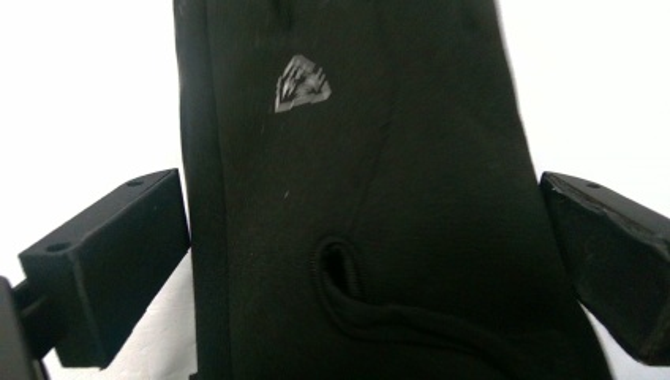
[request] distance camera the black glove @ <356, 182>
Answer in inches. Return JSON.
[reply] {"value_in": 3.9}
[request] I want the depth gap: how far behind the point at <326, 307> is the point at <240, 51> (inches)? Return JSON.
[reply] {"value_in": 1.3}
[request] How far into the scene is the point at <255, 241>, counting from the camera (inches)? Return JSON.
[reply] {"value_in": 3.7}
